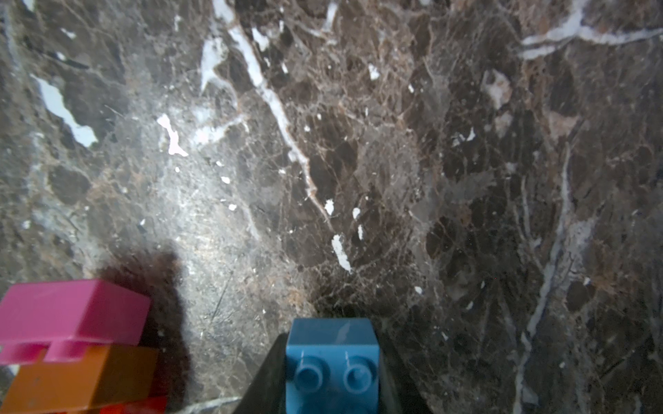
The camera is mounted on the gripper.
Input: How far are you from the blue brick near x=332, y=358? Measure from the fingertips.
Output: 18 mm
